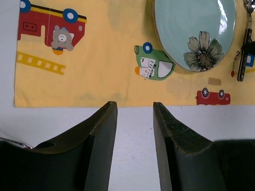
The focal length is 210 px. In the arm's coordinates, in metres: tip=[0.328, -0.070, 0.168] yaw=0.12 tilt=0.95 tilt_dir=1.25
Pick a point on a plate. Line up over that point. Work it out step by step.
Plate: at (193, 5)
Where the gripper would land: (79, 88)
Gap right in the image ≈ 0.202 m
Gap up in the image ≈ 0.139 m
Image right, in the arm's axes = (cos(yaw), sin(yaw)) = (cos(0.12), sin(0.12)) = (0.993, 0.120)
Image up, in the arm's axes = (-sin(yaw), cos(yaw)) = (-0.120, 0.993)
Move = gap right * image right + gap up * image up = 0.202 * (0.993, 0.120) + 0.139 * (-0.120, 0.993) = (0.184, 0.162) m
Goal = tip + move = (0.328, -0.070) + (0.184, 0.162) = (0.512, 0.092) m
Length of the move = sqrt(0.184^2 + 0.162^2) = 0.245 m
Lined up already (within 0.02 m)? 0.245 >= 0.02, so no
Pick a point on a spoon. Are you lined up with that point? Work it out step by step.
Spoon: at (247, 33)
Where the gripper would land: (79, 88)
Gap right in the image ≈ 0.365 m
Gap up in the image ≈ 0.104 m
Image right, in the arm's axes = (cos(yaw), sin(yaw)) = (cos(0.12), sin(0.12)) = (0.993, 0.120)
Image up, in the arm's axes = (-sin(yaw), cos(yaw)) = (-0.120, 0.993)
Move = gap right * image right + gap up * image up = 0.365 * (0.993, 0.120) + 0.104 * (-0.120, 0.993) = (0.350, 0.147) m
Goal = tip + move = (0.328, -0.070) + (0.350, 0.147) = (0.678, 0.077) m
Length of the move = sqrt(0.350^2 + 0.147^2) = 0.380 m
Lined up (within 0.02 m)? 0.380 >= 0.02, so no
